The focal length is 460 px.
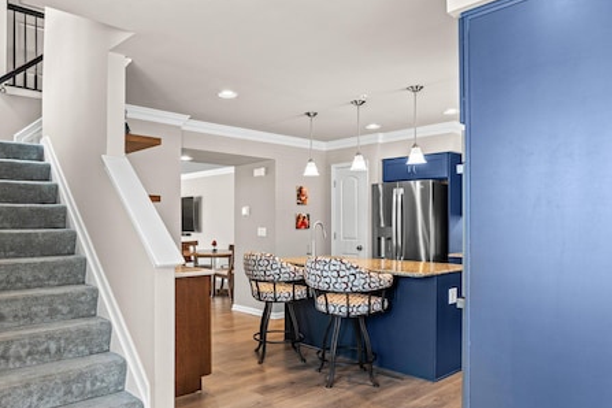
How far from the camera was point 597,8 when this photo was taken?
1.74 meters

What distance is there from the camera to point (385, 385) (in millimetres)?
3699

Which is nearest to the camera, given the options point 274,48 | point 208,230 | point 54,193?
point 274,48

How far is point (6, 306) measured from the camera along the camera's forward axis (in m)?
2.71

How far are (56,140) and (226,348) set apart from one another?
2602 millimetres

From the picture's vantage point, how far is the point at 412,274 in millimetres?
3751

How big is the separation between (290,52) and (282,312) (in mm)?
4020

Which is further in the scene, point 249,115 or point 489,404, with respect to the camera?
point 249,115

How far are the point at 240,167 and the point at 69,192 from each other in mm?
3260

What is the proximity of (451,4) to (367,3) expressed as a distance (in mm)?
595

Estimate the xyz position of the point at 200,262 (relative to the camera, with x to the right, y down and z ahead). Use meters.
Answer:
(-2.35, 1.29, 9.96)

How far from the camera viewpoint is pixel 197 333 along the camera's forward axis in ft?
11.0

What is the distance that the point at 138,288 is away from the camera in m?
2.73

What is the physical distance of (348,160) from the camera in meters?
6.65

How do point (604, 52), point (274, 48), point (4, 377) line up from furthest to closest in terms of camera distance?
point (274, 48)
point (4, 377)
point (604, 52)

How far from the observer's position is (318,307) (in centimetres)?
380

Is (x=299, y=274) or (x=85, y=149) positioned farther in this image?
(x=299, y=274)

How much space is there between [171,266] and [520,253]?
5.89ft

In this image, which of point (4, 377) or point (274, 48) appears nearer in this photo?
point (4, 377)

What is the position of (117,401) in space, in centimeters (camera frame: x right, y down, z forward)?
(-112, 117, 259)

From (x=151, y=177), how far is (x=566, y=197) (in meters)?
3.95

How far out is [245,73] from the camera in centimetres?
367

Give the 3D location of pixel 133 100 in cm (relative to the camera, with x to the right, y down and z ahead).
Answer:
(-170, -101, 439)
